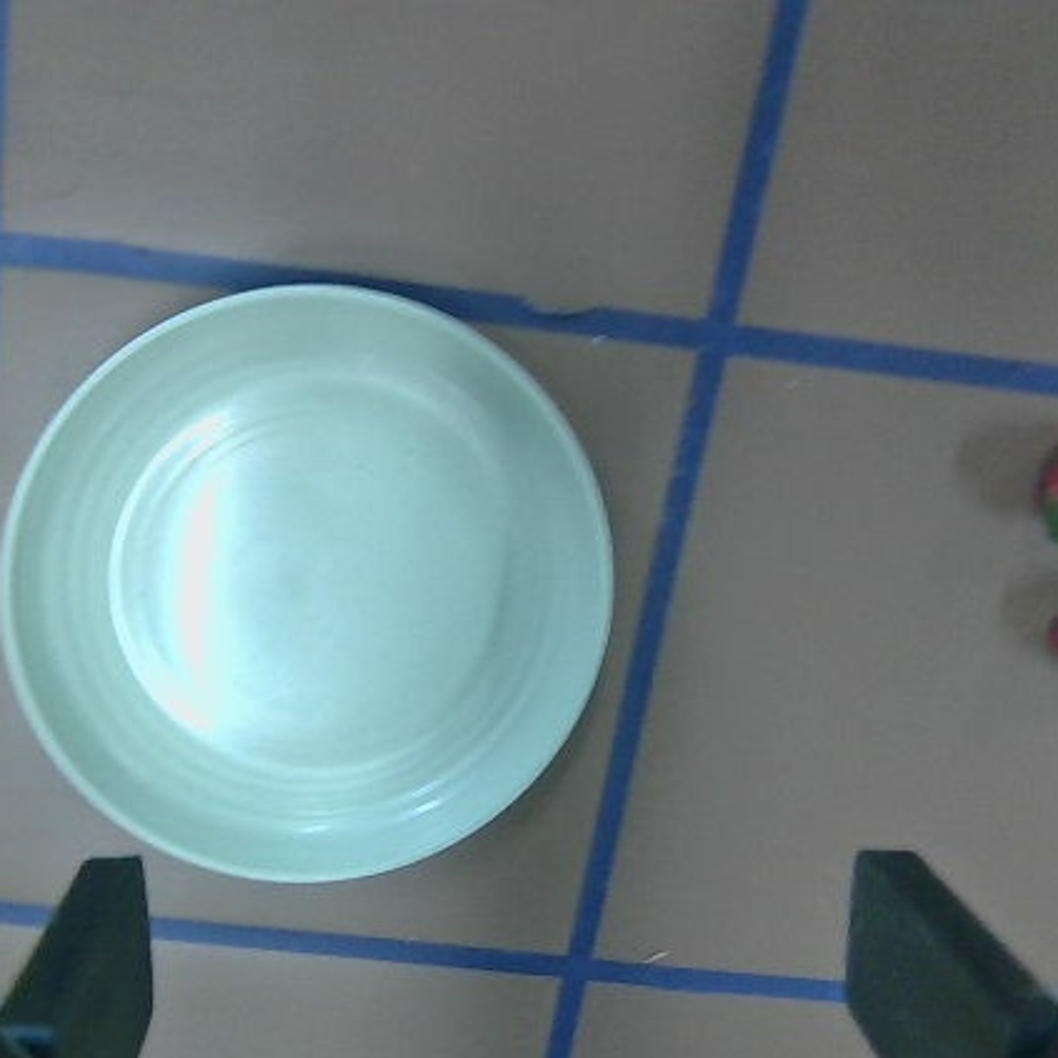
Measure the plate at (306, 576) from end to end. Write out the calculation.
Real size ~ 20.0 cm
Edges: (90, 800), (521, 368)
Size in pixels = sqrt((521 - 90)**2 + (800 - 368)**2) = 610 px
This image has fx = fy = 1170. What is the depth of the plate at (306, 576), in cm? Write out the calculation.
Depth = focal length * real size / size in pixels = 1170 * 20.0 / 610 = 38.4 cm
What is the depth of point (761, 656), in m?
0.411
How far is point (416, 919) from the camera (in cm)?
43.9
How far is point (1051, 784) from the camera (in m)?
0.428
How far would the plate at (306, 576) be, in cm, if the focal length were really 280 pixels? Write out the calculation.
Depth = focal length * real size / size in pixels = 280 * 20.0 / 610 = 9.2 cm
